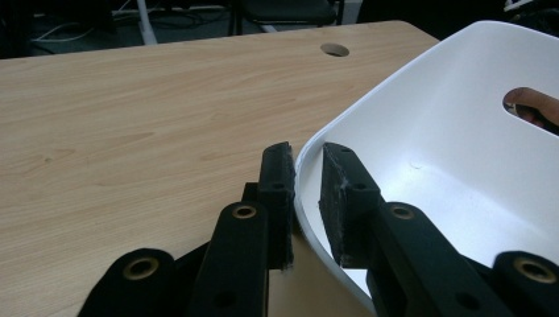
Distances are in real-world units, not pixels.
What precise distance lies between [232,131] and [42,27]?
195.2 centimetres

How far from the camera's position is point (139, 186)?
0.826ft

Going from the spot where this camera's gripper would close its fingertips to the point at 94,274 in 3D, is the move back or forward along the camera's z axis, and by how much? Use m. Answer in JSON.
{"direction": "forward", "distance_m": 0.085}

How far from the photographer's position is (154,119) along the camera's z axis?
0.314 meters

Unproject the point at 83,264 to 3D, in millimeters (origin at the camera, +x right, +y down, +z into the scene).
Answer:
(-139, 75, 202)

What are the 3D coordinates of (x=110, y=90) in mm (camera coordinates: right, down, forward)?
(-203, -82, 340)

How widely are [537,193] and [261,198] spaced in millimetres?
274

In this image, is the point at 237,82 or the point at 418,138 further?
the point at 237,82

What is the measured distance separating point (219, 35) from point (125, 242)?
5.961 ft

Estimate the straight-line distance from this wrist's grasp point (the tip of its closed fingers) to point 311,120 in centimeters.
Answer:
23.8

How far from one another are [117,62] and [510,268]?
447 mm

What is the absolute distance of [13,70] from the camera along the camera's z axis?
34.6 centimetres

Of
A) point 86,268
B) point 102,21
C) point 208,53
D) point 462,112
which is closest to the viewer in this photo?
point 86,268

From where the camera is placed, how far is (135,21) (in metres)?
1.781

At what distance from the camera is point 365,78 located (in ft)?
1.416

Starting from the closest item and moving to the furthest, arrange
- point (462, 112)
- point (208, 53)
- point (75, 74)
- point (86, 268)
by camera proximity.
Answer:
1. point (86, 268)
2. point (462, 112)
3. point (75, 74)
4. point (208, 53)

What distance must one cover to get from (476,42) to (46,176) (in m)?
0.373

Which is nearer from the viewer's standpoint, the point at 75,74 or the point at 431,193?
the point at 431,193

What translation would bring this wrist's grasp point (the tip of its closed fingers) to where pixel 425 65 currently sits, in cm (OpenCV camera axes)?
(9.5, -7.4, 9.0)

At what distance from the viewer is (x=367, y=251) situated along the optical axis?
79 mm

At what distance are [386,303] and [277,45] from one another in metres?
0.465

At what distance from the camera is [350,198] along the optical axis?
2.95 inches

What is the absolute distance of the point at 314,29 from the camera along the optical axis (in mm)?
537

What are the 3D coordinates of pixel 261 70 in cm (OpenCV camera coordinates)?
(-2.6, -12.7, 41.0)

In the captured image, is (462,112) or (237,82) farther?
(237,82)

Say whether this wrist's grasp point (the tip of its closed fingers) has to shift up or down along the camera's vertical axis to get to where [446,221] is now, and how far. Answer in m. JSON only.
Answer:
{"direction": "down", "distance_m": 0.046}

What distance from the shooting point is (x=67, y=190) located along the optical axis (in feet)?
0.791
